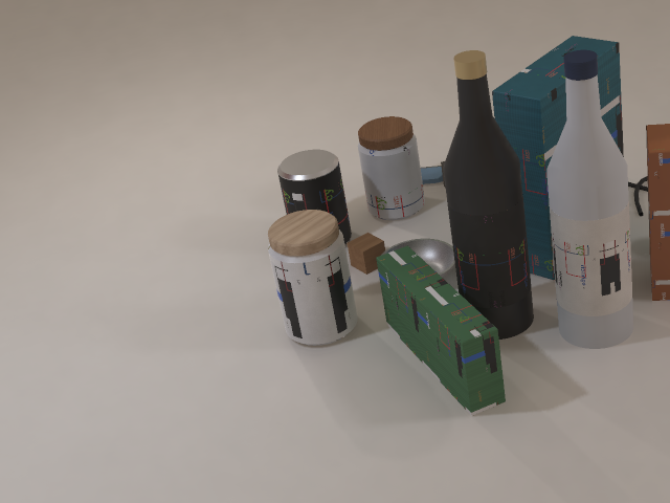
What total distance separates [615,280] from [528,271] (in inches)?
3.88

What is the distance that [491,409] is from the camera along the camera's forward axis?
3.782 feet

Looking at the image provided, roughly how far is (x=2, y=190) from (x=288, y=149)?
42.4 centimetres

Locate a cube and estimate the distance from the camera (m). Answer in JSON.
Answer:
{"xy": [365, 253], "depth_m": 1.386}

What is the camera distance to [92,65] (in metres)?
2.15

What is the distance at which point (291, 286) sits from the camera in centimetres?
125.1

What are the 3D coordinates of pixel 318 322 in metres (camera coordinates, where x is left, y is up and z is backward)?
(0.017, -0.075, -1.268)

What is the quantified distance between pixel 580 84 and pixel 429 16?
1.04 meters

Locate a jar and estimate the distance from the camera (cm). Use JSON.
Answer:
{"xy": [312, 277], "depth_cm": 124.0}

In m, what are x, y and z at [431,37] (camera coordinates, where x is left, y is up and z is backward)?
(-0.162, 0.359, -2.009)

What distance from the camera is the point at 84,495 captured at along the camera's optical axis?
114.1 cm

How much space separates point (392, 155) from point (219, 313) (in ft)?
0.93

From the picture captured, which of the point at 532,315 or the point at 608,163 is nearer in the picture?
the point at 608,163

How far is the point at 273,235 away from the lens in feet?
4.09

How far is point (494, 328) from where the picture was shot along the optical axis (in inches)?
43.89

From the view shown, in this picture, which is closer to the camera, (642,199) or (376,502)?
(376,502)

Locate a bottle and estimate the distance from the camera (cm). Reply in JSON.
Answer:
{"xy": [487, 206], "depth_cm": 116.7}

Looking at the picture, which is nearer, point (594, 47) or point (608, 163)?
point (608, 163)

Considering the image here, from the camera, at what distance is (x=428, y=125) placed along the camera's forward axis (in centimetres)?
171.8

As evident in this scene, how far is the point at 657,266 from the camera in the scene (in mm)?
1239
